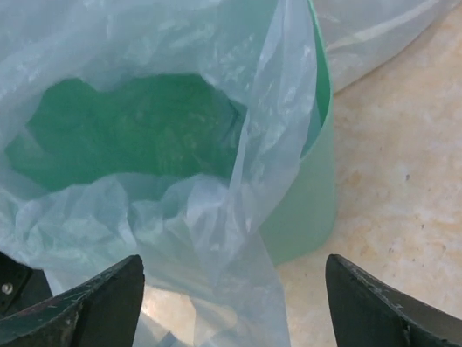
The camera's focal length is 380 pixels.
Operator: For alignment with the trash bag at (370, 25), would you move the gripper left or right?
Robot: right
Operator: How far does the trash bag at (370, 25) lie from the point of view of this shot?
Robot: approx. 386 millimeters
